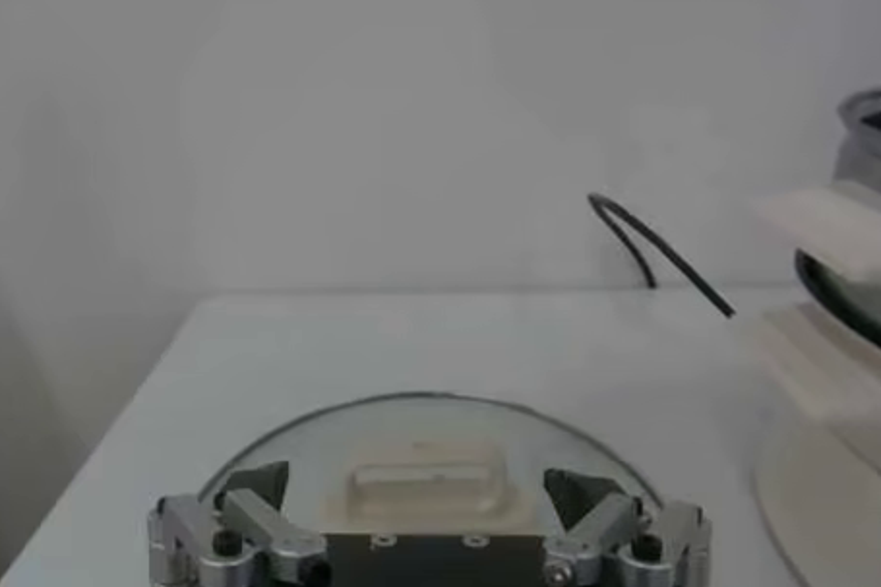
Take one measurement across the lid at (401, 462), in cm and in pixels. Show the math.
Actual size ≈ 25.2 cm
Opposite edges: (233, 460), (628, 465)
Size in pixels = √((628 − 233)² + (465 − 460)²) = 395 px
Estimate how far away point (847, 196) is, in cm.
25.1
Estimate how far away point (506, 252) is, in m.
0.611
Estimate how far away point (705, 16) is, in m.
0.507
